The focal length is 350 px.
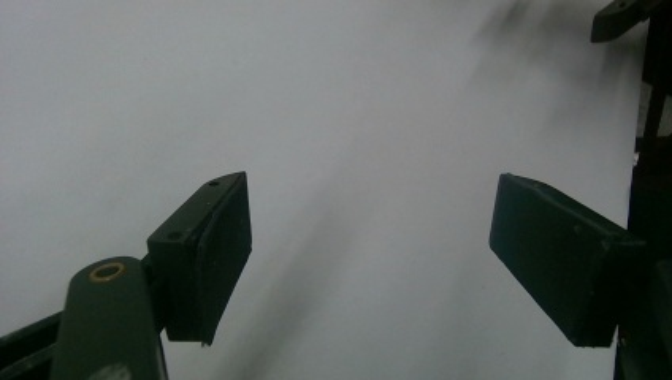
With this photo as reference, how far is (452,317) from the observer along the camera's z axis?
0.160m

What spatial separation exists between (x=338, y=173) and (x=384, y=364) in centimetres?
9.5

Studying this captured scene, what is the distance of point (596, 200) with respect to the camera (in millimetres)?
207

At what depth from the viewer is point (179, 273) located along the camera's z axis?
6.7 cm

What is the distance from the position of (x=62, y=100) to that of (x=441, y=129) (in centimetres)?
21.2

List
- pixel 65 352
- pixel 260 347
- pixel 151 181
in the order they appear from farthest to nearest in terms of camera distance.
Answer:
pixel 151 181 → pixel 260 347 → pixel 65 352

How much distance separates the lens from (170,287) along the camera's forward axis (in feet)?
0.224

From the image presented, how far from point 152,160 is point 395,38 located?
0.184 m

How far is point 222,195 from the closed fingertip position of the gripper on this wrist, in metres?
0.047

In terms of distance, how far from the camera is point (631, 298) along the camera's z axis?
2.67 inches

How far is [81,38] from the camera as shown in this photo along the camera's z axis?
198 mm

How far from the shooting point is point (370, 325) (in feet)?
0.499

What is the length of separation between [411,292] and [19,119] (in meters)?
0.209

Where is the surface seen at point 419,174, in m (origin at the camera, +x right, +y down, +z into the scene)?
(0.047, -0.009, 0.195)

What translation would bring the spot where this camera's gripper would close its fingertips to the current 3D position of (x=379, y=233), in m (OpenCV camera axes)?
(0.012, 0.020, 0.062)

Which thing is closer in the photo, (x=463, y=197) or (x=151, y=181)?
(x=151, y=181)

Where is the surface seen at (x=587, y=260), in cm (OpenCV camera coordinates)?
(5.2, 1.4, 7.0)

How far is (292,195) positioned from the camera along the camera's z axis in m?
0.175

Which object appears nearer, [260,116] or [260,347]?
[260,347]

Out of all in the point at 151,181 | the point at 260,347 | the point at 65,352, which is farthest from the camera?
the point at 151,181

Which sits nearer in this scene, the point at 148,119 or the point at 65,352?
the point at 65,352

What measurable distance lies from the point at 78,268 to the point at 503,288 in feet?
0.637

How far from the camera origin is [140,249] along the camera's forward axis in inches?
5.90

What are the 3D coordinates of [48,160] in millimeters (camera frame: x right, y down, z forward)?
(-136, -14, 161)

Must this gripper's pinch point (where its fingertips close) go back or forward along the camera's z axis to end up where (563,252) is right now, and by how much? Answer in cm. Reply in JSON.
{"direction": "back", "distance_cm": 3.6}

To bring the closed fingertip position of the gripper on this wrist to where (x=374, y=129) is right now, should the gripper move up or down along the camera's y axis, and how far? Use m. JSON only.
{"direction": "up", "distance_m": 0.038}

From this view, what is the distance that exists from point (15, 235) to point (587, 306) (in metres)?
0.202
